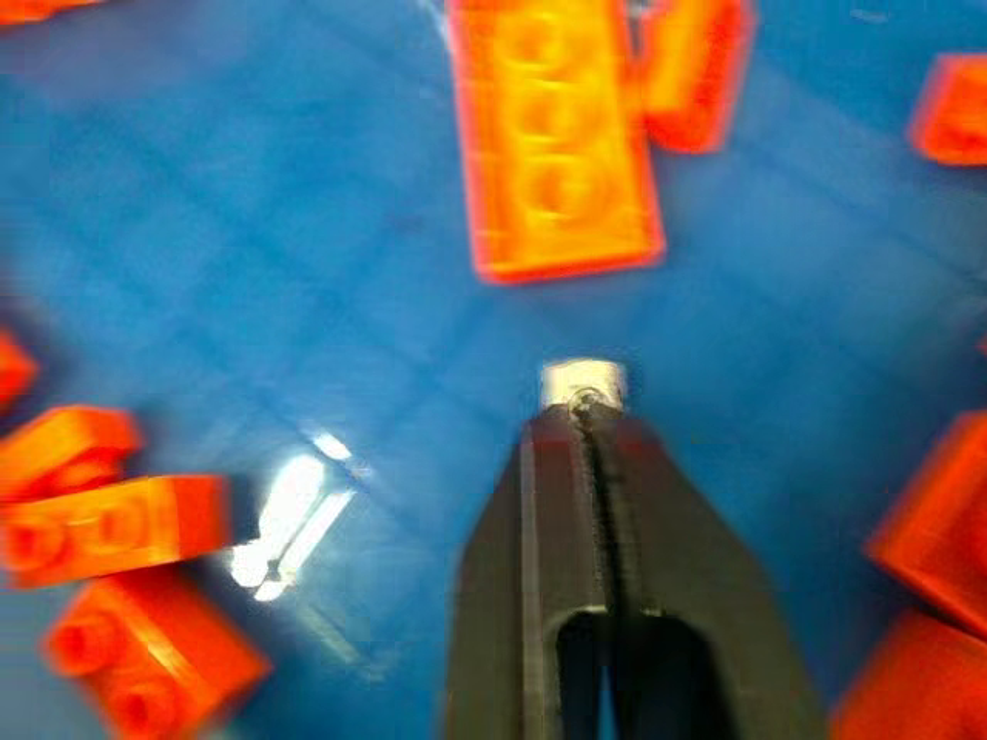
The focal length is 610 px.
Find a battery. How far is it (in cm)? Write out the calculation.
Location: (582, 380)
Edge pixels: (542, 383), (626, 383)
Apparent size = 626 − 542 = 84 px
Real size ≈ 1.7 cm
Distance from the camera = focal length × real size ÷ apparent size = 610 × 1.7 ÷ 84 = 12.3 cm
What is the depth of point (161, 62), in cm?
15.0
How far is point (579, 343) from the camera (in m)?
0.125
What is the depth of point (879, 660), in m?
0.107
